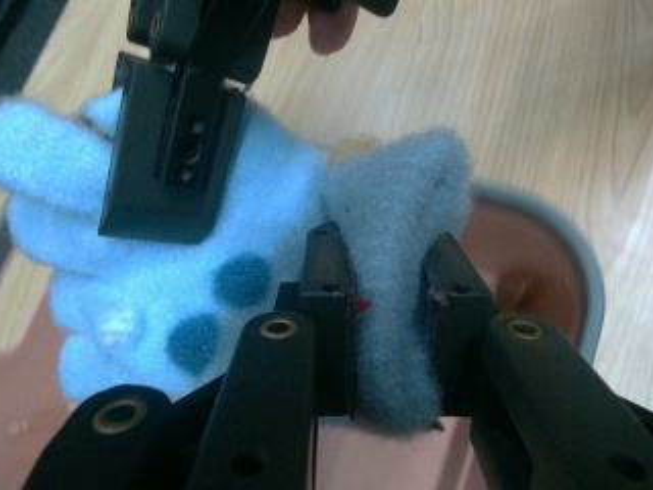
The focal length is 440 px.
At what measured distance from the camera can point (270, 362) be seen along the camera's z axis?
0.197 feet

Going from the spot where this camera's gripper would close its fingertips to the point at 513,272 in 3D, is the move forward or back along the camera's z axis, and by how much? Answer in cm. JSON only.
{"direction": "forward", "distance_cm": 9.1}

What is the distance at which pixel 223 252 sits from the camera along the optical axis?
11.7cm

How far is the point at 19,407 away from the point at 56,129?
22.1 cm

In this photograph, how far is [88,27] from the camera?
0.399 meters

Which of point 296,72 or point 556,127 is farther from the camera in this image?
point 296,72

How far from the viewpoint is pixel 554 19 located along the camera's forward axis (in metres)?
0.260

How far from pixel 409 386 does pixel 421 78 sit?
24.4cm

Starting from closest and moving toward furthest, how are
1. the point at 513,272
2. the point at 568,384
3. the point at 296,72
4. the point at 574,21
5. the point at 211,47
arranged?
1. the point at 568,384
2. the point at 211,47
3. the point at 513,272
4. the point at 574,21
5. the point at 296,72

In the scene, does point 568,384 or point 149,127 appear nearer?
point 568,384

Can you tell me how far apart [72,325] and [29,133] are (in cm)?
5.5

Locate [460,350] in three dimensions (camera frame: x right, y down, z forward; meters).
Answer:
(0.022, 0.018, 0.074)

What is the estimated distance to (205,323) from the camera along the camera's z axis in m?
0.118

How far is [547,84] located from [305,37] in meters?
0.166

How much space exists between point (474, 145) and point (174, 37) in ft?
0.679

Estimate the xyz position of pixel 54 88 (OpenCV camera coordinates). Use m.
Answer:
(-0.237, -0.136, 0.388)

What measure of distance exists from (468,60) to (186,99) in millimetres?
232

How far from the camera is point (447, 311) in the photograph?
0.071m

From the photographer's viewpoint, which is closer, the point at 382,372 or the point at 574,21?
the point at 382,372

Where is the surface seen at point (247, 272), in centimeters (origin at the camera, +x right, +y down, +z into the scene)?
(-1.9, 0.7, 11.0)

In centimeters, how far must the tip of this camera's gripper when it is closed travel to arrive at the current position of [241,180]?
4.1

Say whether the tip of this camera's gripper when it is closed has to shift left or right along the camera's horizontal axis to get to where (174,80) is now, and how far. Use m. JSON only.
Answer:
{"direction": "left", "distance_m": 0.042}

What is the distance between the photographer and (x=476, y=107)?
0.260 meters

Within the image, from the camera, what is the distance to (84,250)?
0.112 meters

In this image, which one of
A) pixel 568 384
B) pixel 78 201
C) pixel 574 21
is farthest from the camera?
pixel 574 21

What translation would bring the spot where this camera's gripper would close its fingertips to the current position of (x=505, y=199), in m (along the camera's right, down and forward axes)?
(0.053, -0.024, 0.046)

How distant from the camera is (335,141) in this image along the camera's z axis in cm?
28.3
